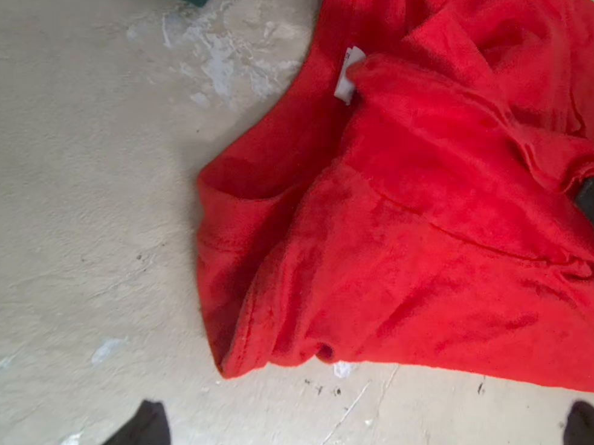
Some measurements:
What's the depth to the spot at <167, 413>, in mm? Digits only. 185
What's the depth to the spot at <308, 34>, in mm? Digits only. 201
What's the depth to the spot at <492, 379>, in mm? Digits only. 249
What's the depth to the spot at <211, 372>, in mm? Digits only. 190
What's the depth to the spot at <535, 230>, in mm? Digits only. 220
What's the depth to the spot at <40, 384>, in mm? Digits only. 170
